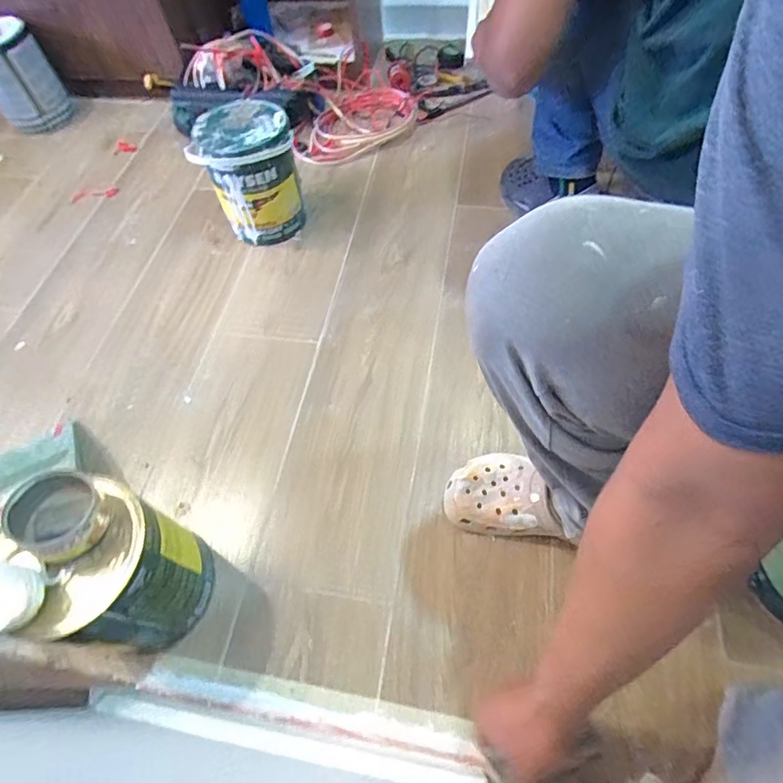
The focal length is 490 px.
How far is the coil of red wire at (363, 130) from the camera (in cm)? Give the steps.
Edge pixels: (295, 132), (416, 121)
Physical size ≈ 29.8 cm
Apparent size = √((416 − 295)² + (132 − 121)²) = 121 px
Depth = focal length × physical size / apparent size = 490 × 29.8 / 121 = 120.7 cm
